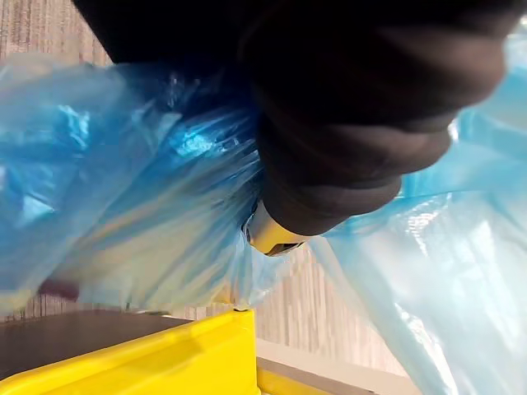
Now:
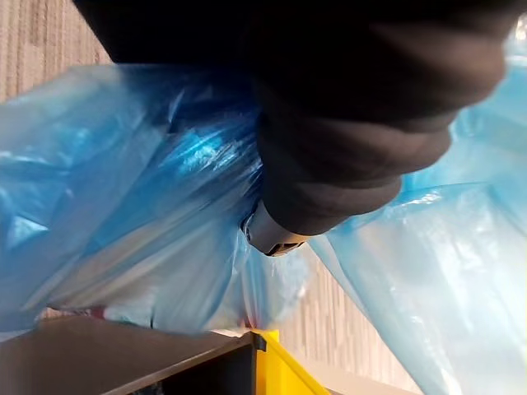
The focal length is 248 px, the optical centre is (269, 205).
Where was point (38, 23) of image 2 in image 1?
[21, 24]
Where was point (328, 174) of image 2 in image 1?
on the gripper
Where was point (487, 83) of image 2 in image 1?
on the gripper
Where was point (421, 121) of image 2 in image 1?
on the gripper
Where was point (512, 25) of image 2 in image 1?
on the gripper
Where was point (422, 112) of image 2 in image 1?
on the gripper
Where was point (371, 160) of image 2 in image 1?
on the gripper
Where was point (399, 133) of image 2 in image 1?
on the gripper
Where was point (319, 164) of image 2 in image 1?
on the gripper
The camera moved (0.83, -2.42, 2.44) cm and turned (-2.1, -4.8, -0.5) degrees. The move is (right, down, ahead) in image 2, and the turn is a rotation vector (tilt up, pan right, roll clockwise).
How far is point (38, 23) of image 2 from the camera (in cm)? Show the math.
Match in image 1: (21, 24)
Lens distortion: too large to triangulate
Estimated depth ~ 49.1 cm
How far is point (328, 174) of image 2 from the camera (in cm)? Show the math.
Match in image 1: it moves with the camera, so can't triangulate
Estimated depth ~ 10.0 cm
